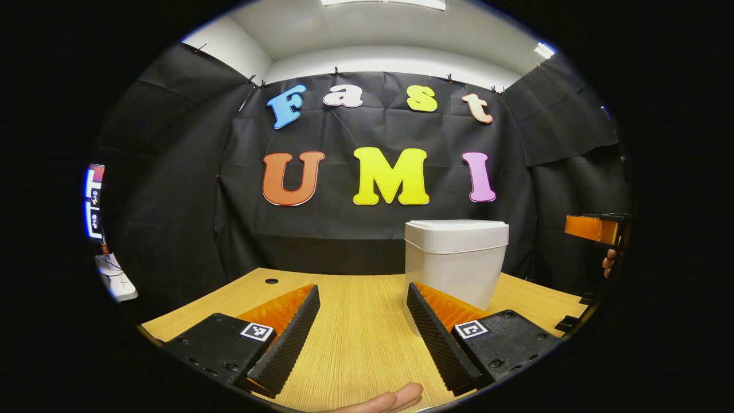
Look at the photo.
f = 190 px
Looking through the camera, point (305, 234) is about 28.3 in away.
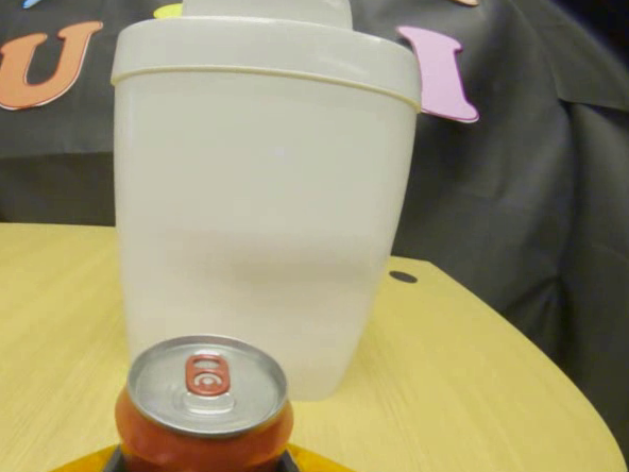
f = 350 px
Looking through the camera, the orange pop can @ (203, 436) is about 3.1 in away.
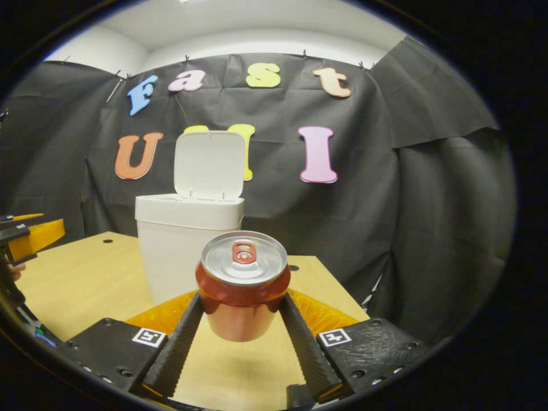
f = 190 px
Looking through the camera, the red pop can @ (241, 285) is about 3.6 in away.
